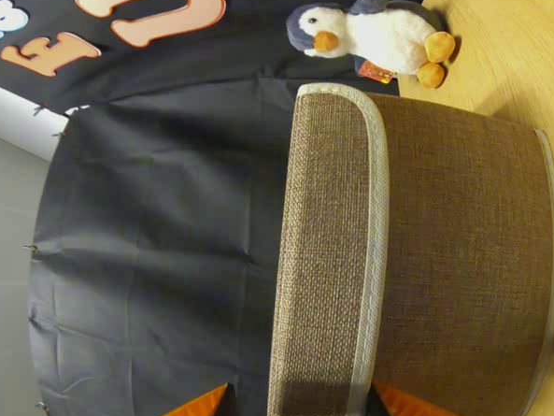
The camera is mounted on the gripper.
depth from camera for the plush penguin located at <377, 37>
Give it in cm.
The camera is 31.9 cm from the plush penguin located at <377, 37>.
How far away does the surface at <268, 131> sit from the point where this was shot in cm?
That's 90.0 cm.
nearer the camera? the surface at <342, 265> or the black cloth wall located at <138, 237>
Should be the surface at <342, 265>.
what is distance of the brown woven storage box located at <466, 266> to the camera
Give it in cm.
I'd say 13.4 cm.
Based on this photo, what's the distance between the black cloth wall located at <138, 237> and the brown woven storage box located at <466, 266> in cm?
I'd say 93.6 cm.
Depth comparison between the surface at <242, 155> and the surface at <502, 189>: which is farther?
The surface at <242, 155>, it's more distant.
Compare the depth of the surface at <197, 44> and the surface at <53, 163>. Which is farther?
The more distant is the surface at <53, 163>.
